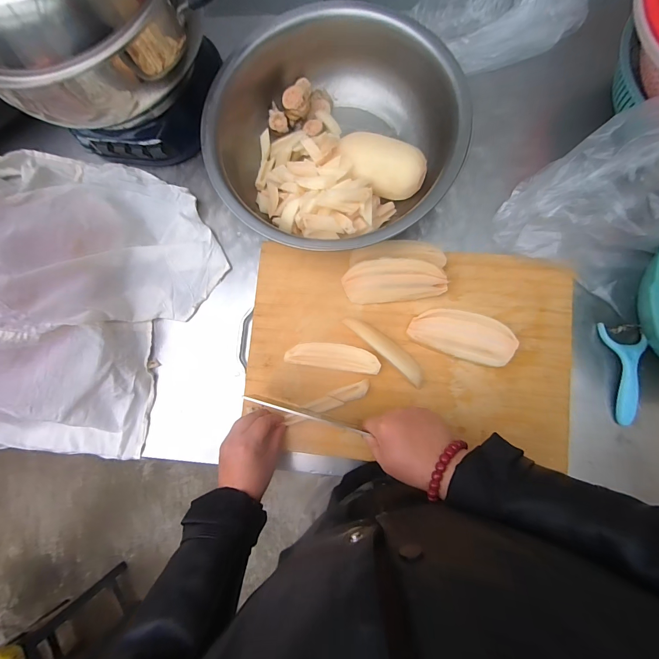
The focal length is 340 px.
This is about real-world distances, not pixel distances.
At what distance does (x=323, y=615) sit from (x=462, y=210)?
21.45 inches

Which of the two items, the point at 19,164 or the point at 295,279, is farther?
the point at 19,164

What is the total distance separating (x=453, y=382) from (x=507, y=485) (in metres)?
0.21

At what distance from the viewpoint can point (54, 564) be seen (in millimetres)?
1313

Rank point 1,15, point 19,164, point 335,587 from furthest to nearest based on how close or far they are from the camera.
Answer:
1. point 19,164
2. point 1,15
3. point 335,587

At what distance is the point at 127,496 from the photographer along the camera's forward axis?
1324 mm

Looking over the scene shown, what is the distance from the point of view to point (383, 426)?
0.38 m

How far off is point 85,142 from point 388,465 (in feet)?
2.27

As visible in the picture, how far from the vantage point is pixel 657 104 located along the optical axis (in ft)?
1.29

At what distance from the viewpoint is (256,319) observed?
53.5 centimetres

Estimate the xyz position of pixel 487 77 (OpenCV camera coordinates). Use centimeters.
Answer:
(26.4, -42.0, 56.5)

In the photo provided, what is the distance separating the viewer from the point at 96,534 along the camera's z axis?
1322 mm

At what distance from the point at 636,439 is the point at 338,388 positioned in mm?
432

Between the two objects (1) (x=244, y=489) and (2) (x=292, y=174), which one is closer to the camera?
(1) (x=244, y=489)

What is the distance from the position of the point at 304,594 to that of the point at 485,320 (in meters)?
0.40

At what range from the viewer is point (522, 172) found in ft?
1.73

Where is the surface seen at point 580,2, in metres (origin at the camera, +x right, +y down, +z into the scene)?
(0.397, -0.516, 0.536)

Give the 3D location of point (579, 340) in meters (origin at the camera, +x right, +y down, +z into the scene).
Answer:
(0.393, 0.017, 0.533)

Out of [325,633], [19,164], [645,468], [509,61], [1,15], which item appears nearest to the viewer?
[325,633]

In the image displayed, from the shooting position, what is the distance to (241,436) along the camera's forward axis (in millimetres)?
442

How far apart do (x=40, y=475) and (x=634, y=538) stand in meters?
1.83

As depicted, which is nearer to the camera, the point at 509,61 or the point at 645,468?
the point at 645,468

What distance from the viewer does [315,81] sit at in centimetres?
57.8
